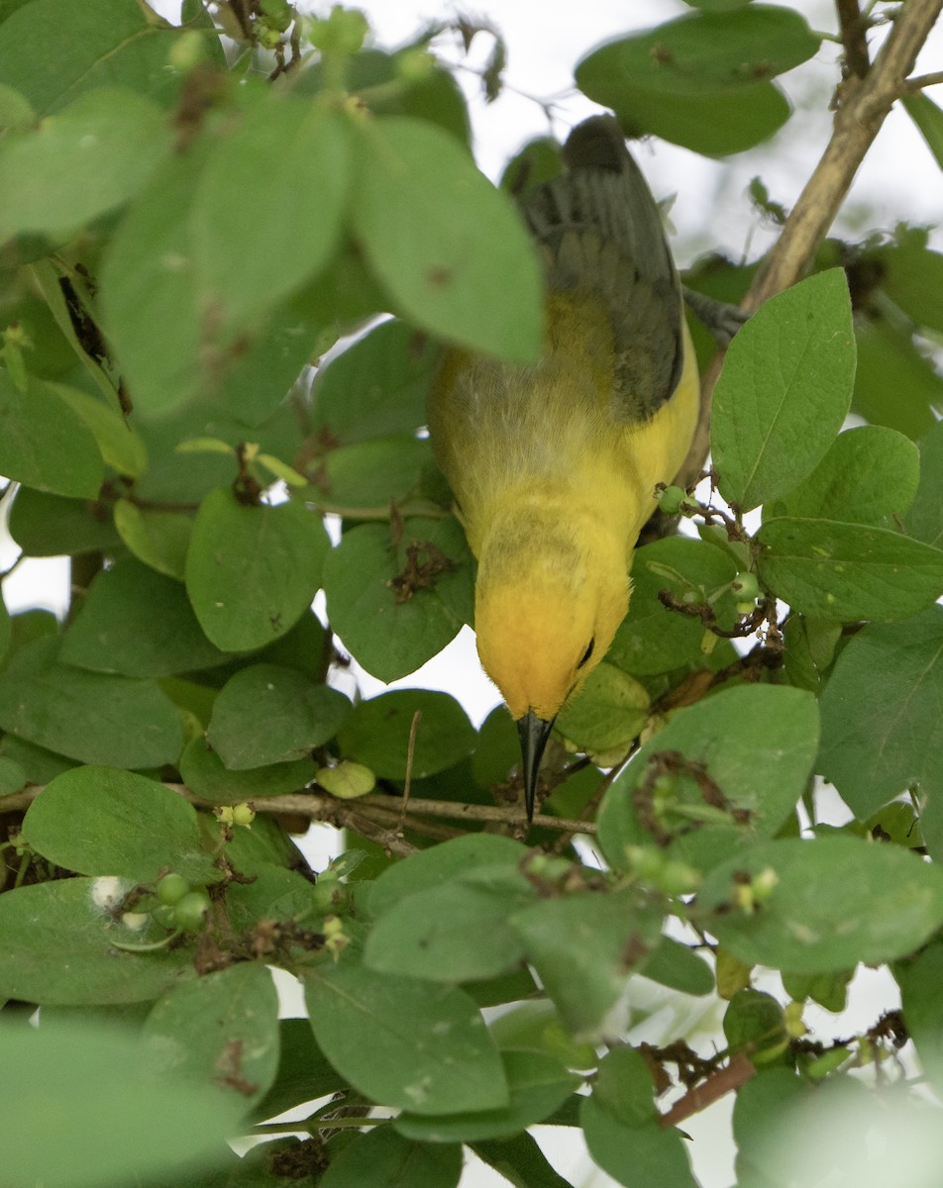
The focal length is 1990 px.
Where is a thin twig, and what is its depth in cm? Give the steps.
Location: (409, 762)
Endpoints: (401, 828), (417, 709)
Span in the image = √((417 - 401)² + (828 - 709)²) = 120 px
Actual span ≈ 1.9 cm
Depth = focal length · actual span / span in the image = 1990 · 1.9 / 120 = 31.5 cm
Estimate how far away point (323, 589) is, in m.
0.316
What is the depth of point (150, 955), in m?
0.259
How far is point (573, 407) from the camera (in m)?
0.413
